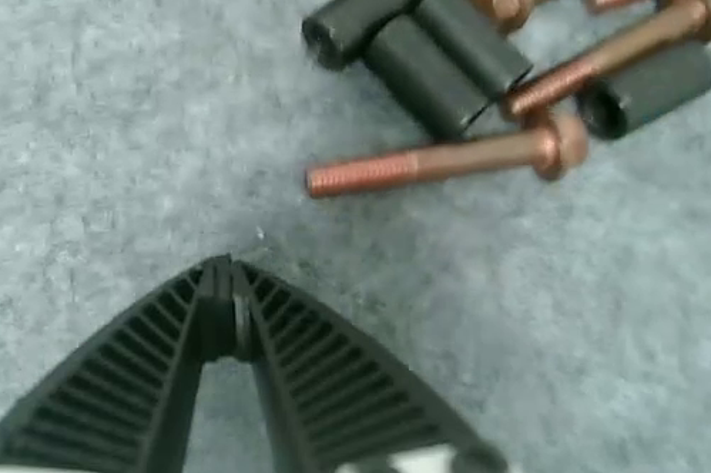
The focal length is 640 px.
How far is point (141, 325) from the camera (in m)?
0.109
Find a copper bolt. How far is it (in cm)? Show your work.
Position in the image: (552, 147)
Edges: (332, 196), (585, 139)
Size in the image = sqrt((585 - 332)^2 + (196 - 139)^2) = 259 px
Real size ≈ 6.8 cm
Distance from the camera = focal length * real size / size in the image = 640 * 6.8 / 259 = 16.8 cm
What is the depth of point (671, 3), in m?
0.196
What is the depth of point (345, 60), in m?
0.181
